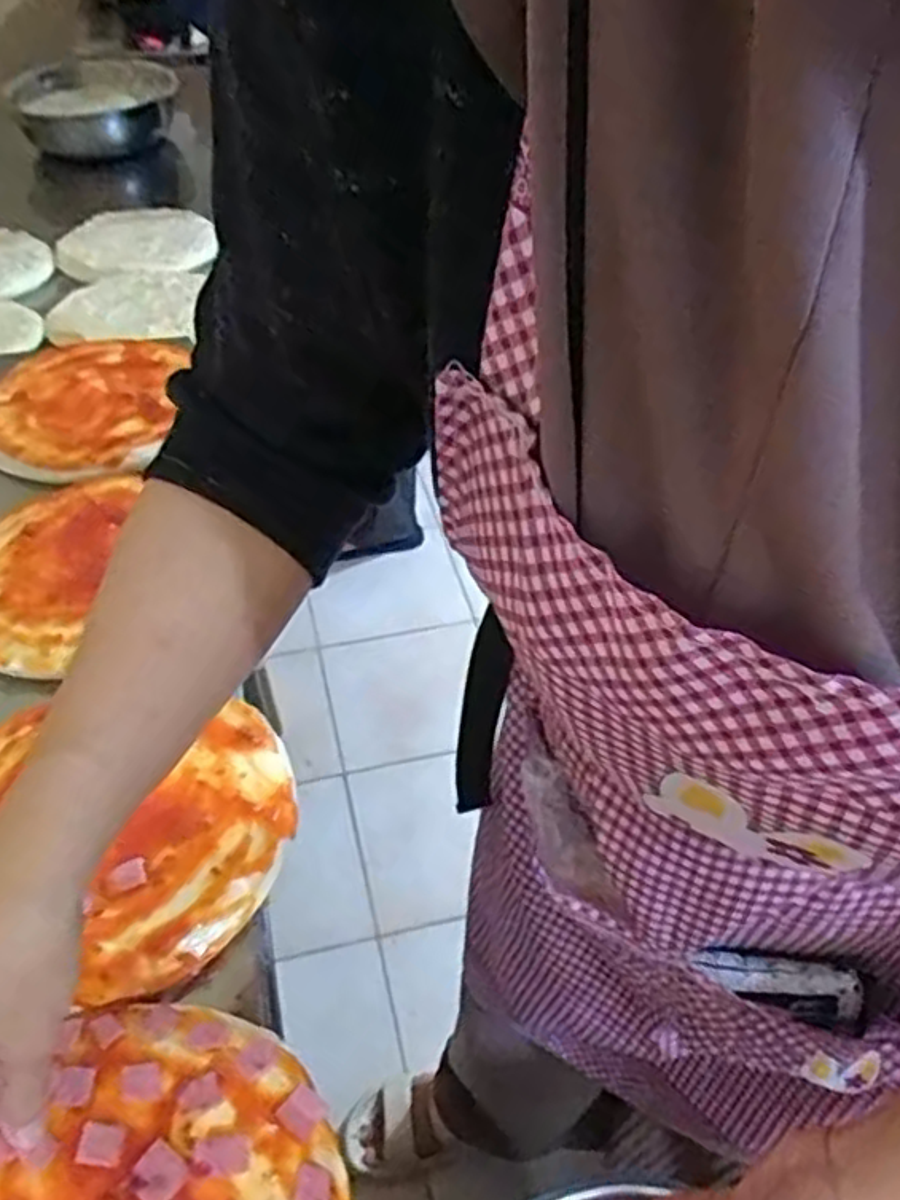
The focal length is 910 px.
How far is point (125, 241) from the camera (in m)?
1.148
